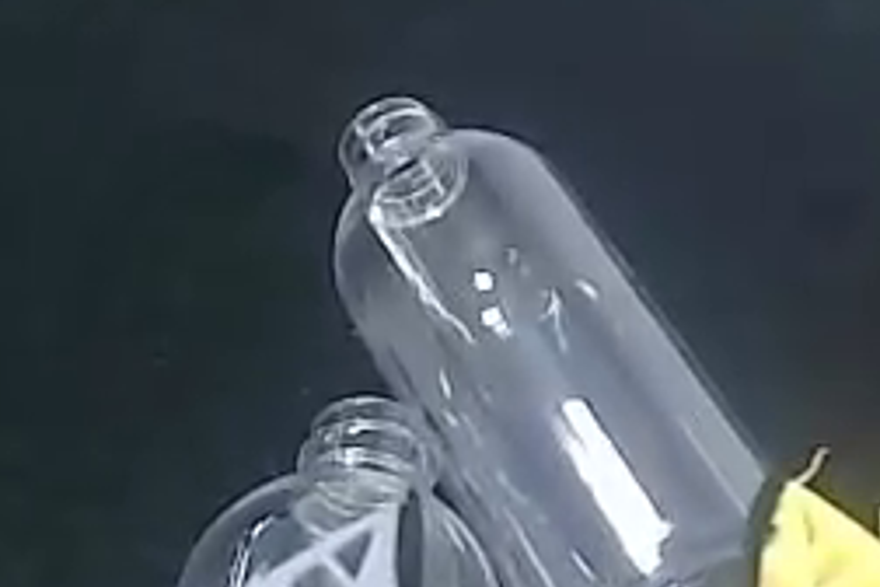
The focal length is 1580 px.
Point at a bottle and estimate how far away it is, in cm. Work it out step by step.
Pixel: (609, 480)
Opposite edges: (446, 447), (660, 329)
Size in pixels = sqrt((660 - 446)^2 + (447 - 329)^2) = 244 px
Actual size: about 3.5 cm
Distance = focal length * actual size / size in pixels = 1580 * 3.5 / 244 = 22.7 cm
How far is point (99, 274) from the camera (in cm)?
27.2
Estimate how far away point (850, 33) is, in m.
0.36
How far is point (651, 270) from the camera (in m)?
0.29
